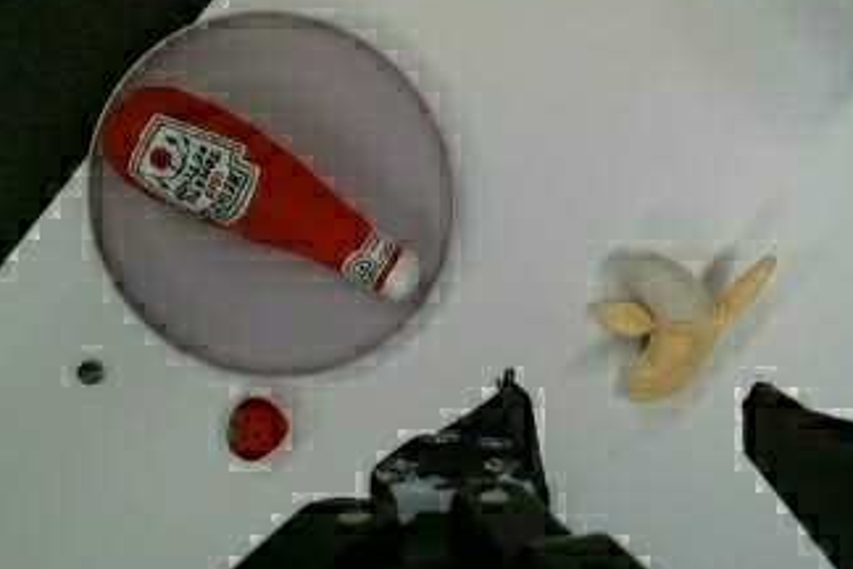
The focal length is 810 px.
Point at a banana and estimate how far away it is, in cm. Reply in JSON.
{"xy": [670, 327], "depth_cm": 56.9}
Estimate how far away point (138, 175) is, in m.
0.502
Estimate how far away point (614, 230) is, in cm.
59.1
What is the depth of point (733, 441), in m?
0.587
